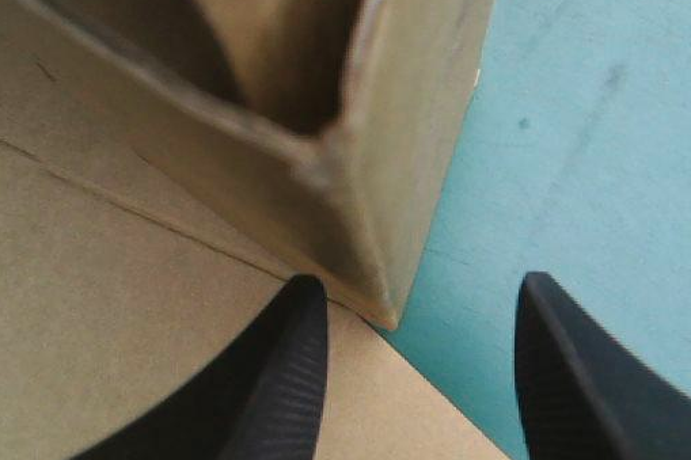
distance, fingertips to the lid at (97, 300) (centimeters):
14.3
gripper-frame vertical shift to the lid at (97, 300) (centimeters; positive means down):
5.2
